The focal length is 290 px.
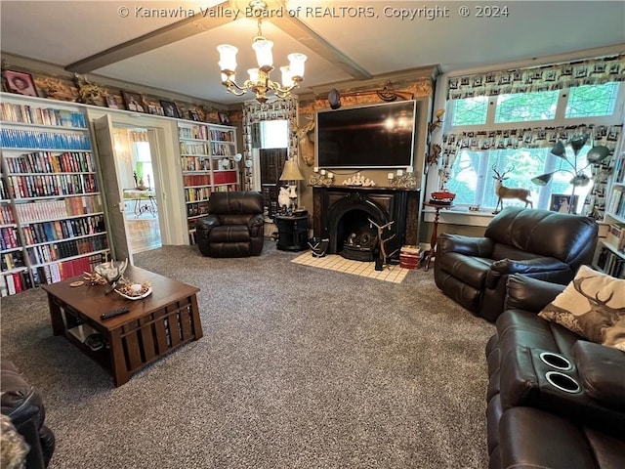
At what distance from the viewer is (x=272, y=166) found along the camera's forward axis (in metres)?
5.49

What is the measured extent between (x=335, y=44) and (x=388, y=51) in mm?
613

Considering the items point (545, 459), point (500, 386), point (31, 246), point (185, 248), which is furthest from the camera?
point (185, 248)

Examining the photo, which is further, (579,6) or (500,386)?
(579,6)

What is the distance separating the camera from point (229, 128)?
569 centimetres

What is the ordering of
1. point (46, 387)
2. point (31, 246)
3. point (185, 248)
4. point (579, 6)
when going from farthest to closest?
point (185, 248)
point (31, 246)
point (579, 6)
point (46, 387)

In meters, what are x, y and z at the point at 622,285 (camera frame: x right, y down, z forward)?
(1.63, 0.27, 1.54)

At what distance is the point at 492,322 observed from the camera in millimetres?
2566

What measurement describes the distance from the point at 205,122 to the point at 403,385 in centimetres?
519

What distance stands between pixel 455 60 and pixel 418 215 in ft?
6.15

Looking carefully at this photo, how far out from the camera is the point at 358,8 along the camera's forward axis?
224cm

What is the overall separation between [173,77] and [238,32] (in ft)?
5.89

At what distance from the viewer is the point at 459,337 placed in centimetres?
235

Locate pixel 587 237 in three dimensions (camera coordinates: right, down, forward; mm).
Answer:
(2384, 30, 2541)

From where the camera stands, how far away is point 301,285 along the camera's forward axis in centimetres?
338

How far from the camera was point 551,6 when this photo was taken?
2207 millimetres

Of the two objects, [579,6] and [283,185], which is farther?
[283,185]

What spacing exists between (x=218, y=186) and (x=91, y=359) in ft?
13.1

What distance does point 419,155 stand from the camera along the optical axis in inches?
158

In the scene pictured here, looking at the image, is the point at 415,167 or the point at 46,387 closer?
the point at 46,387

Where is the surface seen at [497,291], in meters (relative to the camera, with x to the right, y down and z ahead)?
(1.57, 0.48, 2.49)

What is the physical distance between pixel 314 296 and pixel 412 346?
115 cm

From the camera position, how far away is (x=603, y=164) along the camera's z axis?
3256mm
